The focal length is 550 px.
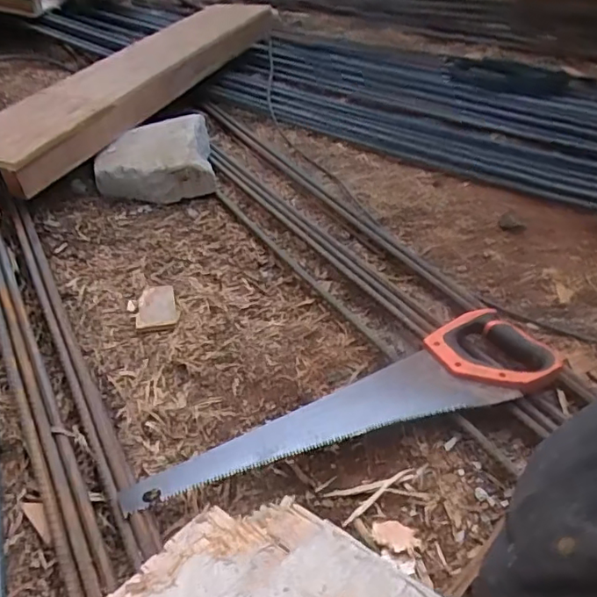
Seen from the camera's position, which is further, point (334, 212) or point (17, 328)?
point (334, 212)

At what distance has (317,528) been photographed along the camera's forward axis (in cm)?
38.1

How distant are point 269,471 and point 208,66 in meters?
1.047

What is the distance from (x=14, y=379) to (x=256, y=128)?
816 millimetres

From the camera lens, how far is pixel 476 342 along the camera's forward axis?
29.75 inches

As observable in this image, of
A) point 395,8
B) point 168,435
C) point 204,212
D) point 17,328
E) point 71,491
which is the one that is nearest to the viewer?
point 71,491

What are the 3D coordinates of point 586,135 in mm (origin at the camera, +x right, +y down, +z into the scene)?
(635, -360, 1205)

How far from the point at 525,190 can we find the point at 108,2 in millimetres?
1331

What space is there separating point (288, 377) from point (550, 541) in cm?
36.5

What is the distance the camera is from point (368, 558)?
14.32 inches

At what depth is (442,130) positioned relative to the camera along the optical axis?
127.2 centimetres

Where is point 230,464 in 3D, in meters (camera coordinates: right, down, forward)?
(-0.069, 0.170, 0.557)

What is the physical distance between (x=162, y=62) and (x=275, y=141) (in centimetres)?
31.1

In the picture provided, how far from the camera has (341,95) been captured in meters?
1.362

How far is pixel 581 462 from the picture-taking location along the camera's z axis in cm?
41.5

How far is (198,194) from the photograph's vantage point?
1.007 meters

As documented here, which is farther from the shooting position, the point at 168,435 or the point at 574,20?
the point at 574,20

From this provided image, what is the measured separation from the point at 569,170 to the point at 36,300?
1.028m

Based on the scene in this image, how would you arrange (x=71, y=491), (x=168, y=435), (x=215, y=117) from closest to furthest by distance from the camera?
(x=71, y=491) < (x=168, y=435) < (x=215, y=117)

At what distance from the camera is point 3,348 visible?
684mm

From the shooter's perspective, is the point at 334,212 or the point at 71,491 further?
the point at 334,212

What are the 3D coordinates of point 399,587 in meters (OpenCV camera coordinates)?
(0.064, 0.183, 0.346)

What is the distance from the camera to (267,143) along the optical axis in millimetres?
1208
